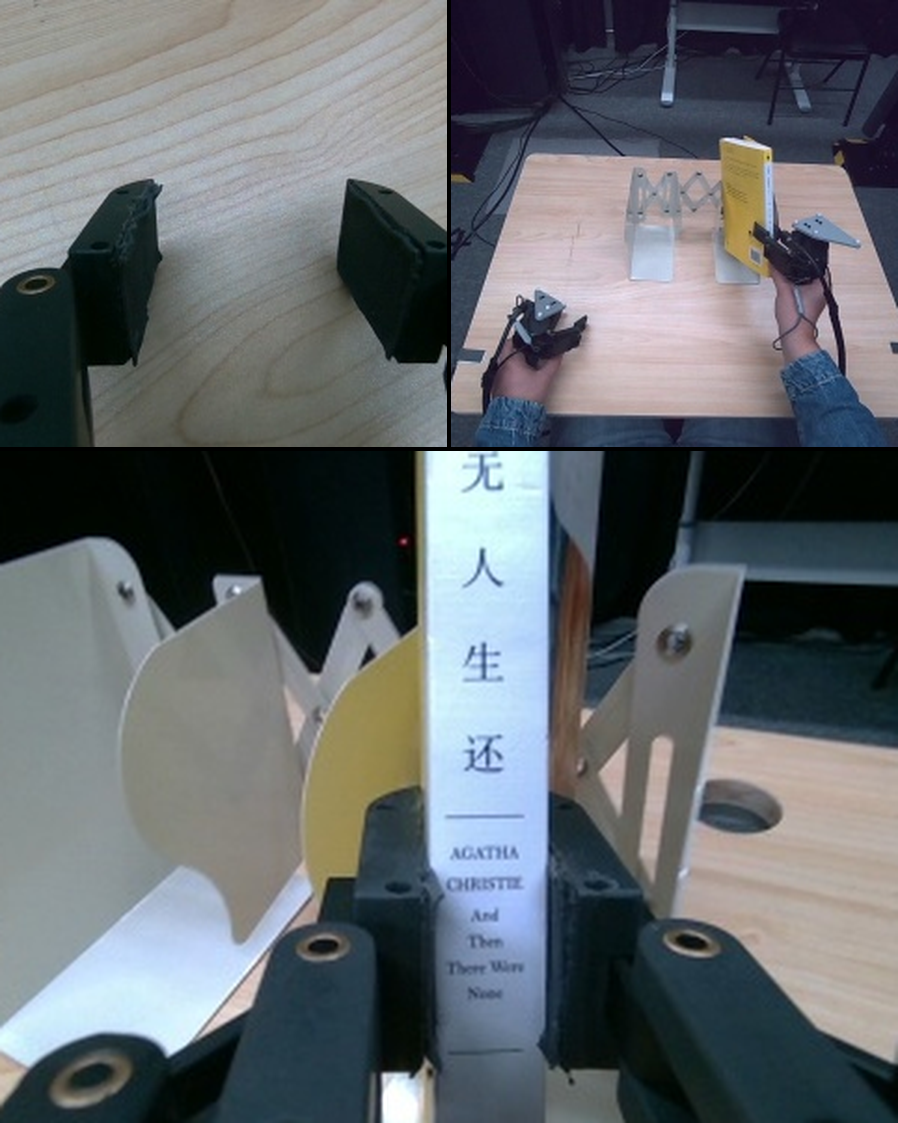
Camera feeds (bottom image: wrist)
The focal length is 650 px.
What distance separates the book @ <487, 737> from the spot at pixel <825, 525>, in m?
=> about 1.978 meters
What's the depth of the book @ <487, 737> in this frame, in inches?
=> about 3.1 inches
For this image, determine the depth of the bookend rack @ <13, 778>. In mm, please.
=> about 255 millimeters
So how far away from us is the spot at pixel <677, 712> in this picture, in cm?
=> about 19.9 centimeters
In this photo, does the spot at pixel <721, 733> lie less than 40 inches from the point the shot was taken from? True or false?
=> true
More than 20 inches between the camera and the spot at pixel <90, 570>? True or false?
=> false
